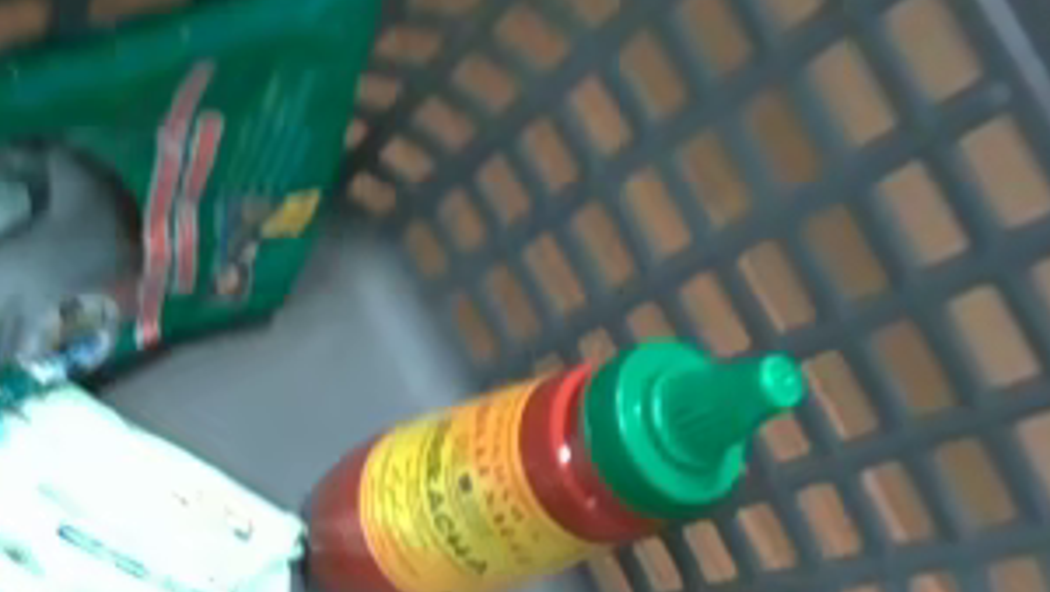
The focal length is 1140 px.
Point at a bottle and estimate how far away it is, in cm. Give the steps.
Location: (547, 471)
Endpoints: (522, 382), (583, 557)
Size in the image = √((583 − 522)² + (557 − 382)²) = 185 px
Actual size ≈ 4.6 cm
Distance from the camera = focal length × actual size ÷ size in the image = 1140 × 4.6 ÷ 185 = 28.3 cm
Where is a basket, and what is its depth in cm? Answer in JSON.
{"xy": [796, 103], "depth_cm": 29.4}
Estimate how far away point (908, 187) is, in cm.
28.2
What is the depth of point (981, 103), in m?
0.263
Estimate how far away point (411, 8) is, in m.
0.320
